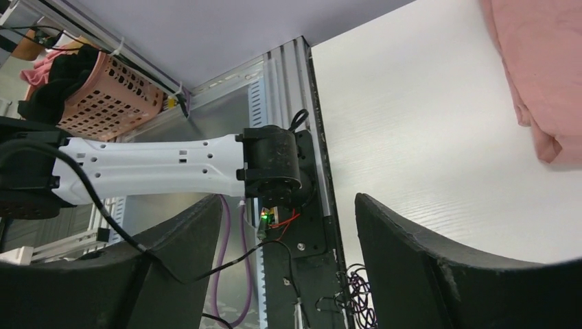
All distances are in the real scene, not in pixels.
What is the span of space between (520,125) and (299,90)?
32.9 centimetres

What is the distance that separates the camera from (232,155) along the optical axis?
1.092ft

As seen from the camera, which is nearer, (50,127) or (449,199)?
(50,127)

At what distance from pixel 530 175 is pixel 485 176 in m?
0.043

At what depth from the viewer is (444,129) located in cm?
39.4

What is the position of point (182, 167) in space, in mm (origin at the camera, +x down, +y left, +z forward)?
(2, 115, 319)

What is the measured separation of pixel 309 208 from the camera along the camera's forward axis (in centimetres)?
43.4

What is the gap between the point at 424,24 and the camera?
0.461m

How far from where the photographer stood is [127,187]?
30.9 centimetres

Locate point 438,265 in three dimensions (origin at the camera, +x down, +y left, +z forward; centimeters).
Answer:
(2.2, -3.2, 6.3)

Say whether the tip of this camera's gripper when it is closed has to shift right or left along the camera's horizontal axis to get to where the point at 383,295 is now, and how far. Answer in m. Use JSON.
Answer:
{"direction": "right", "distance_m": 0.033}

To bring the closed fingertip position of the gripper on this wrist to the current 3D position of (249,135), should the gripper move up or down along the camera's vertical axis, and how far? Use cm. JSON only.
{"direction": "up", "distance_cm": 5.2}

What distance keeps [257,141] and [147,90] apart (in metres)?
0.457

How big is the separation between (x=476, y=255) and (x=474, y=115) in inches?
14.77

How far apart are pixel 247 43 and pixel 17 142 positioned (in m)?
0.411

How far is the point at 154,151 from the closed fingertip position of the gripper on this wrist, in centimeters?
22.5

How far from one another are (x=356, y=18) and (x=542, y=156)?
0.389 metres

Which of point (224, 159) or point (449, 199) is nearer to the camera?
point (224, 159)

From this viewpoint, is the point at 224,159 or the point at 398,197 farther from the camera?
the point at 398,197

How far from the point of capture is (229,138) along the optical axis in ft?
1.124

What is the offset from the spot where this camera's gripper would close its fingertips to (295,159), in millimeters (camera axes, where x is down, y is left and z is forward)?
(-24, -9, 206)

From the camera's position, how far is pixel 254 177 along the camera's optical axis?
324 mm

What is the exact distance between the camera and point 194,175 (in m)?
0.320

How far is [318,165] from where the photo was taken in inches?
18.15

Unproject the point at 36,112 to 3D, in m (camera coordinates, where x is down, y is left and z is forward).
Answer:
(-0.104, 0.493, 0.571)
